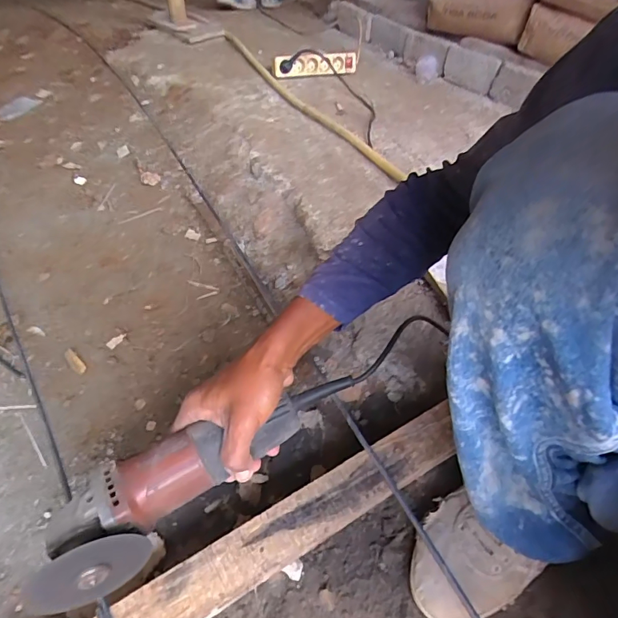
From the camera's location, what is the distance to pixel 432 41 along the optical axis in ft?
4.701

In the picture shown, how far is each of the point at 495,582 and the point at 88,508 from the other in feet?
1.314

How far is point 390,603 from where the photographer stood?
481 mm

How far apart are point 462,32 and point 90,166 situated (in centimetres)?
113.4

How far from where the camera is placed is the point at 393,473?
50.8 centimetres

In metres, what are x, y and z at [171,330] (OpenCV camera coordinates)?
(-0.236, 0.038, 0.759)

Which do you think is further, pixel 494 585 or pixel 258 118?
pixel 258 118

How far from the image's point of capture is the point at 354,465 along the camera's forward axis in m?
0.512

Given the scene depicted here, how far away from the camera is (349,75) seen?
4.697 ft

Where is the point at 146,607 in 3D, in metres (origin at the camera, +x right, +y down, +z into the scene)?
(-0.155, 0.284, 0.414)

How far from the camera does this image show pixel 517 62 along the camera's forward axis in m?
1.261

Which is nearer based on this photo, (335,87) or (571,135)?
(571,135)

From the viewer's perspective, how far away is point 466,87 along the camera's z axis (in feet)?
4.441

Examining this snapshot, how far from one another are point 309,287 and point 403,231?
105 mm

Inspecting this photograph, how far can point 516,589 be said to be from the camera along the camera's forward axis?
1.499 feet

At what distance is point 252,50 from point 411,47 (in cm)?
54.3

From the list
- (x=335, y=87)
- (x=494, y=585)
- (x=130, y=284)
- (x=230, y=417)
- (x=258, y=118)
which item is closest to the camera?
(x=230, y=417)

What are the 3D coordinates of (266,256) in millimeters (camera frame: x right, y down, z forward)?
(-85, -102, 877)

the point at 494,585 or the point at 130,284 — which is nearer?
the point at 494,585

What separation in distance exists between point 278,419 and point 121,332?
16.84 inches

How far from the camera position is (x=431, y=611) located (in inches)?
17.72

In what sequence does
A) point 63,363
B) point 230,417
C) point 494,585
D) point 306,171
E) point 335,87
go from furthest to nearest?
point 335,87 > point 306,171 > point 63,363 > point 494,585 > point 230,417

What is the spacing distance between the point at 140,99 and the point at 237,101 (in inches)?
12.00
